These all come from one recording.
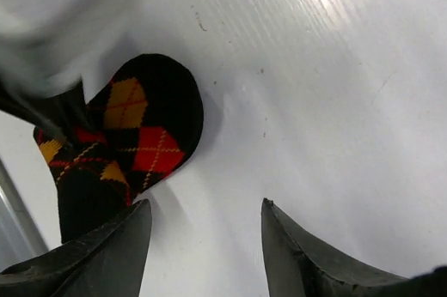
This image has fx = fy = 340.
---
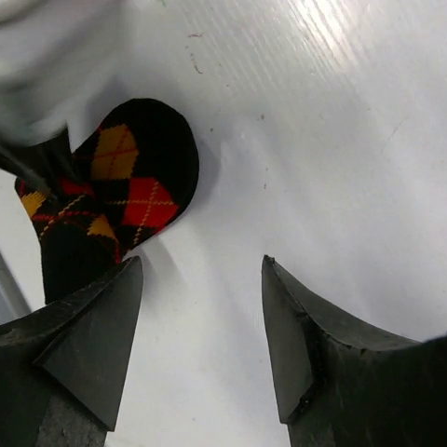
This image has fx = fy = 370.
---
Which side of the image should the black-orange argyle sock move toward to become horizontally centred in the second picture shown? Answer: right
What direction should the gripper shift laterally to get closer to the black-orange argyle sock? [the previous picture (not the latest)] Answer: left
